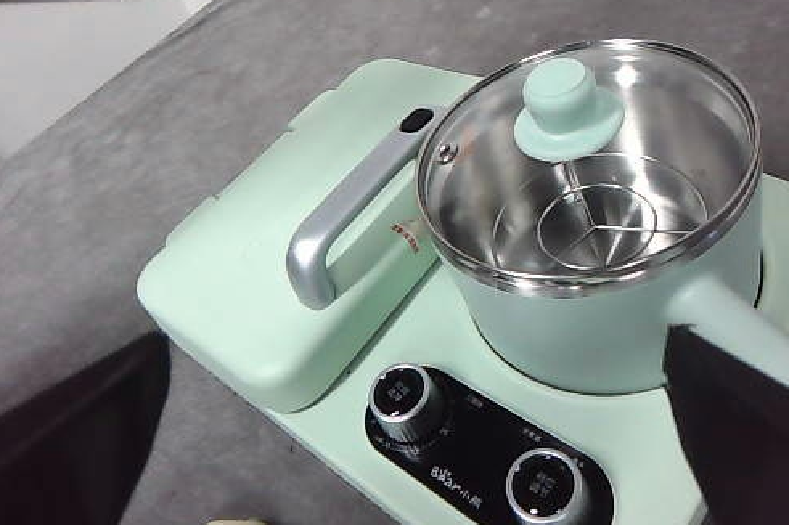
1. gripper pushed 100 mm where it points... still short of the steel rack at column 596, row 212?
yes
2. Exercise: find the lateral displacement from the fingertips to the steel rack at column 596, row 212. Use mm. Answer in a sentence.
Measured sideways from the fingers, the position of the steel rack at column 596, row 212 is 87 mm right.
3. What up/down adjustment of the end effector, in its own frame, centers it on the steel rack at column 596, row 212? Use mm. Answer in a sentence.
The up/down offset of the steel rack at column 596, row 212 from the tool axis, in the gripper's frame, is 70 mm down.
